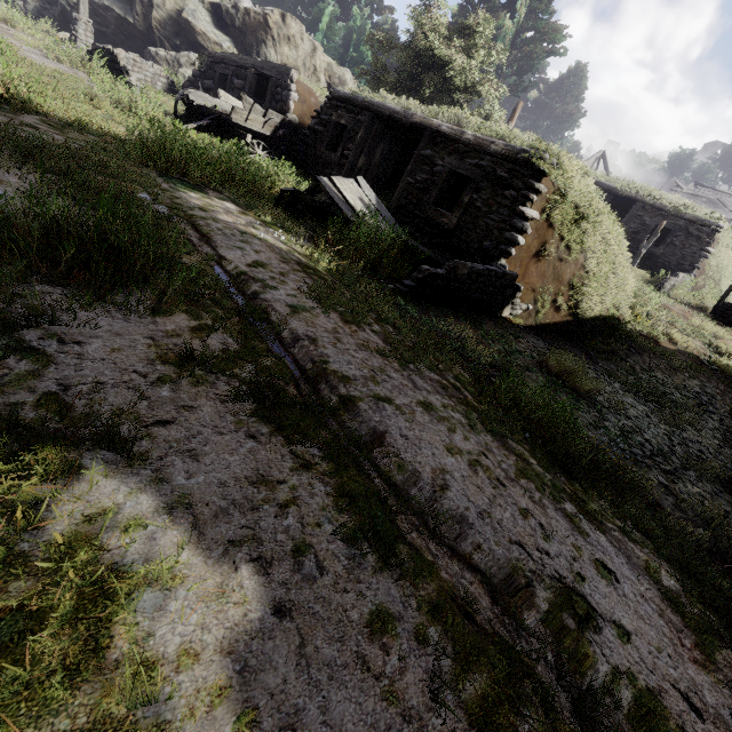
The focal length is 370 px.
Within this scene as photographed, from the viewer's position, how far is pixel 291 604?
1.50 metres

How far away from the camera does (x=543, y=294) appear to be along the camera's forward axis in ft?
27.4

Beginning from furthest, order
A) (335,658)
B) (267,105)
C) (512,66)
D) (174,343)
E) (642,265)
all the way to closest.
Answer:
(512,66), (642,265), (267,105), (174,343), (335,658)

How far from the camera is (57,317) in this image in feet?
7.20

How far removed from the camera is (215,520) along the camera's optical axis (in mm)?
1647

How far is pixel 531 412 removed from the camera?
12.6 ft

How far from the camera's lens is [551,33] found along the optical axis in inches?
1144

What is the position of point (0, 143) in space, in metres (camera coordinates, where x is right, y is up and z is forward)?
(-4.03, 2.45, 4.04)

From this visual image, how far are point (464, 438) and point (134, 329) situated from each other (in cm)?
262

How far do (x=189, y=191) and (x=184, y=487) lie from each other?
522 cm

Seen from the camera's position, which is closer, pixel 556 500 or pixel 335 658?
pixel 335 658

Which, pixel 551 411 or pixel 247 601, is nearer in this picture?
pixel 247 601

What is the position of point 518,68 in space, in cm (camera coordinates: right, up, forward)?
(1277, 2492, 3061)

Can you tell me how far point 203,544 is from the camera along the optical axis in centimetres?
154

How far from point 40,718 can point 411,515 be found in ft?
5.50

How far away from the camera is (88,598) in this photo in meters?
1.27

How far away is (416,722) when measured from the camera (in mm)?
1360

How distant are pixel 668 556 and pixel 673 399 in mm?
6858

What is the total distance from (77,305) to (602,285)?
1071 centimetres

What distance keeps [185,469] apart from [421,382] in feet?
7.52

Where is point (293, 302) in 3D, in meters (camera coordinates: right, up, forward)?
(-0.77, 0.67, 3.89)

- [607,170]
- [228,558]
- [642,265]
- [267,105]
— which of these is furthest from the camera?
[607,170]

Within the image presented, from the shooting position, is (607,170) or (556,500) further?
(607,170)
